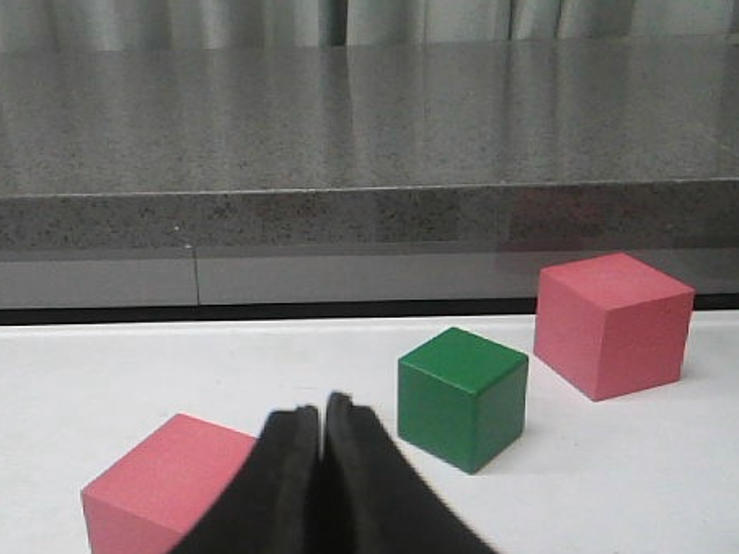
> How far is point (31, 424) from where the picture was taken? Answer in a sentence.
From the lens, point (31, 424) is about 0.448 metres away.
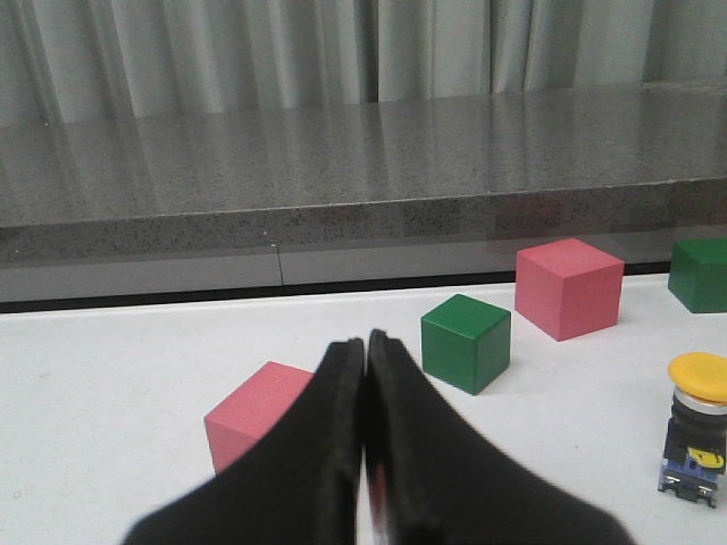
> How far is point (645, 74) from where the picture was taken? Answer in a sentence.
From the lens, point (645, 74) is about 1.074 metres away.
